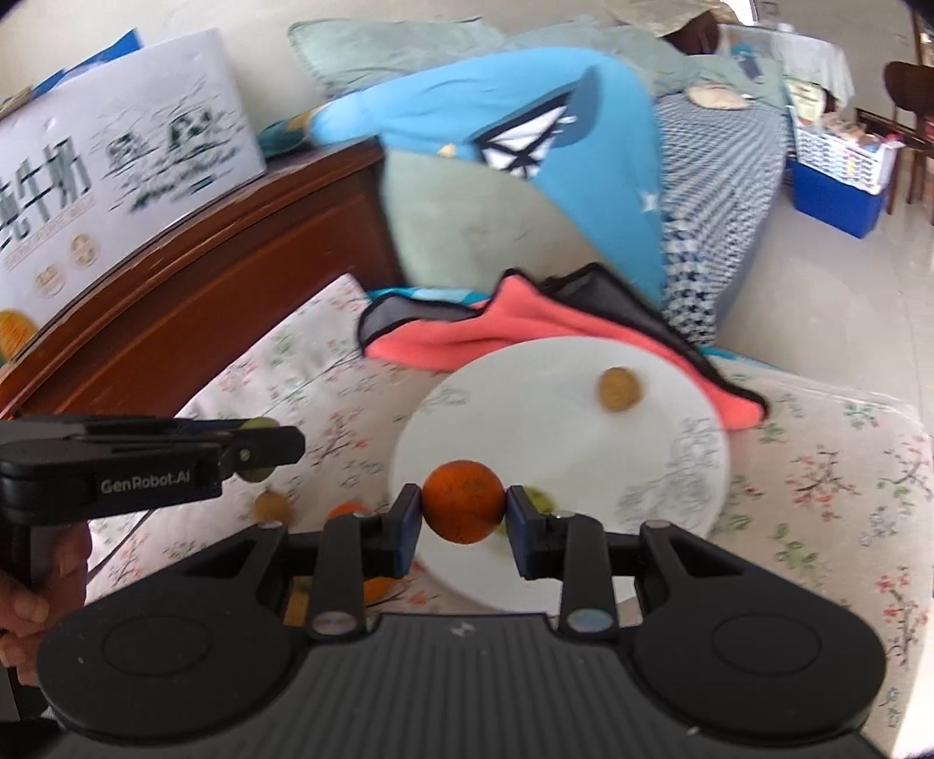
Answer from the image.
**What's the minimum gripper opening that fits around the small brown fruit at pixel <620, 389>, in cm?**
3.0 centimeters

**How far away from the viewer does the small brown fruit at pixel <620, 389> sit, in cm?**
25.9 centimeters

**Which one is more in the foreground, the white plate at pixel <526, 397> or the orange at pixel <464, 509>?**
the orange

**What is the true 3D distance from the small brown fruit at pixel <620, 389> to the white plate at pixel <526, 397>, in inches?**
2.7 inches

